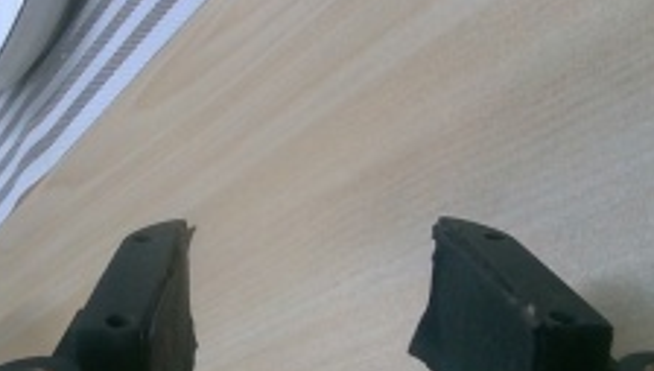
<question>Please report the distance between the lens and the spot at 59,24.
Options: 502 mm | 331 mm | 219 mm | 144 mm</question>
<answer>331 mm</answer>
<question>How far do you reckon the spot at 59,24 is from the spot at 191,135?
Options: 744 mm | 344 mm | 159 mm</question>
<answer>159 mm</answer>
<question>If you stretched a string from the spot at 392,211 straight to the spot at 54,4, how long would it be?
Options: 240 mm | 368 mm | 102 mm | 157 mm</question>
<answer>240 mm</answer>
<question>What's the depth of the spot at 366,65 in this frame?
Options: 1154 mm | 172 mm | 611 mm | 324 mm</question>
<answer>172 mm</answer>
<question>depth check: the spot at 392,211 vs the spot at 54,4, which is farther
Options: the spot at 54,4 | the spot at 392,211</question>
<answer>the spot at 54,4</answer>
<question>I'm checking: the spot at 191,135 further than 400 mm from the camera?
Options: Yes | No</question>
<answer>No</answer>
